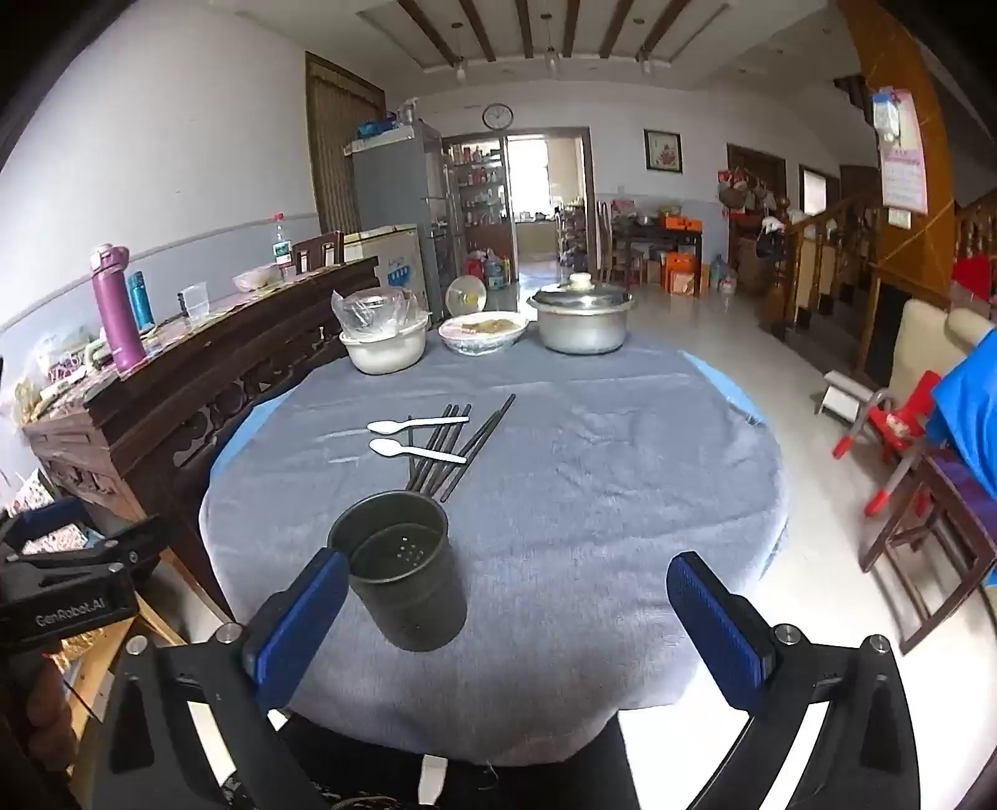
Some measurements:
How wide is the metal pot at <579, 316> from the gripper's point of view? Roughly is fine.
~19 centimeters.
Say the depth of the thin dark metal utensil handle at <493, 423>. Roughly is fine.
~52 centimeters.
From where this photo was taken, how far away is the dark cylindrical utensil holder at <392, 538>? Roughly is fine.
~26 centimeters.
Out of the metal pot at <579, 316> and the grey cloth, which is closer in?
The grey cloth.
